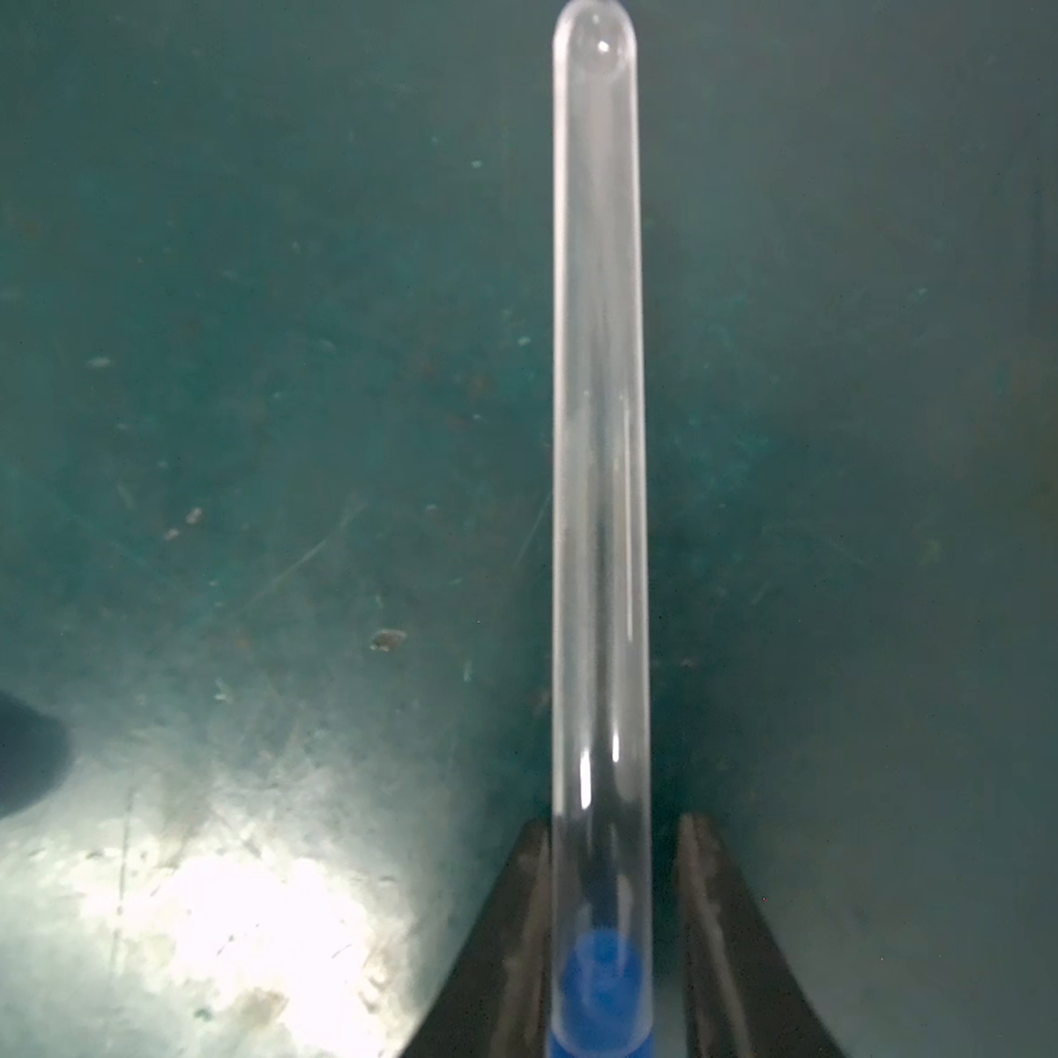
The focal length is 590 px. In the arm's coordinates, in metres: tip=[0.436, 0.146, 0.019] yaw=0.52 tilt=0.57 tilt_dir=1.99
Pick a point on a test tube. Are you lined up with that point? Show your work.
Test tube: at (603, 857)
Going straight down, the gripper lands at: (612, 850)
Gap right in the picture ≈ -0.002 m
Gap up in the picture ≈ -0.001 m
Picture right, in the arm's axes = (cos(yaw), sin(yaw)) = (cos(0.52), sin(0.52)) = (0.868, 0.497)
Picture up, in the arm's axes = (-sin(yaw), cos(yaw)) = (-0.497, 0.868)
Move = gap right × picture right + gap up × picture up = -0.002 × (0.868, 0.497) + (-0.001) × (-0.497, 0.868) = (-0.001, -0.002) m
New position = tip + move = (0.436, 0.146) + (-0.001, -0.002) = (0.435, 0.144) m
Length of the move = √((-0.001)² + (-0.002)²) = 0.002 m
Lined up (within 0.02 m)? 0.002 < 0.02, so yes
